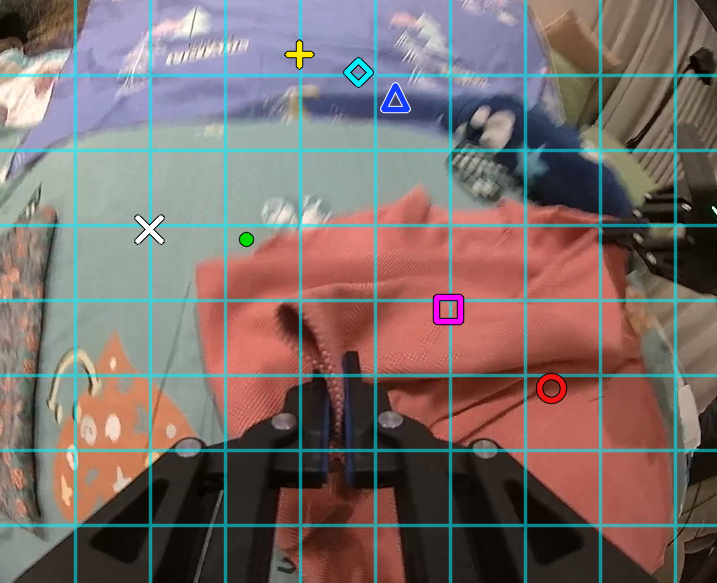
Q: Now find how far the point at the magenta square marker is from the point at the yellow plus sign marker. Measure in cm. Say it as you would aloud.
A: fifty-six centimetres
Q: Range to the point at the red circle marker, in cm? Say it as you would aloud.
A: seventeen centimetres
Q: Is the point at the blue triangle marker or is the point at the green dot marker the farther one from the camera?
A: the point at the blue triangle marker
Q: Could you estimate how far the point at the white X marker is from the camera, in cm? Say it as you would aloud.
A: twenty centimetres
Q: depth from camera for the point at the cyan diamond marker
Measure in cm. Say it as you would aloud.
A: forty-eight centimetres
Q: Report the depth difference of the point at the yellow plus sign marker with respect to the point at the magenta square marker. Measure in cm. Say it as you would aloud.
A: twenty-eight centimetres
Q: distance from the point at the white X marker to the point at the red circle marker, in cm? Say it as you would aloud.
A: thirty-two centimetres
